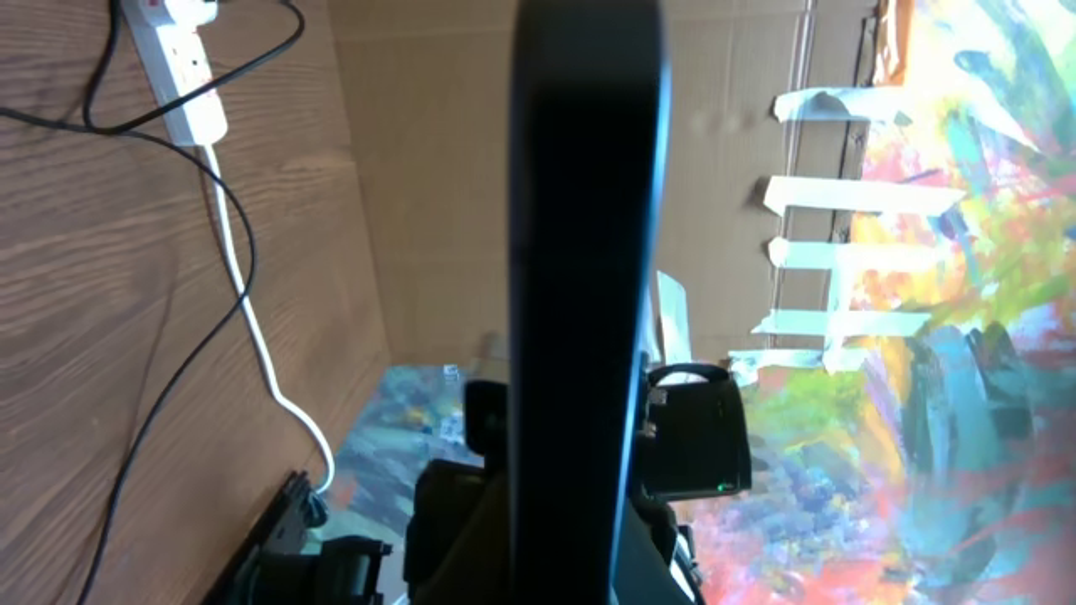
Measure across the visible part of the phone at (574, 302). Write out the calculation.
Real size ~ 1.2 cm
Opposite edges: (510, 302), (645, 302)
Size in the image = 645 - 510 = 135 px
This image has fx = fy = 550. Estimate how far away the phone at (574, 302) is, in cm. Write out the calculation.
Depth = focal length * real size / size in the image = 550 * 1.2 / 135 = 4.9 cm
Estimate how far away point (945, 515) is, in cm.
119.4
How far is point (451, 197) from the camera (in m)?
0.96
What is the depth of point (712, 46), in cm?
86.5
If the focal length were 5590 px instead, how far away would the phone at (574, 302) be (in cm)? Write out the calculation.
Depth = focal length * real size / size in the image = 5590 * 1.2 / 135 = 49.7 cm
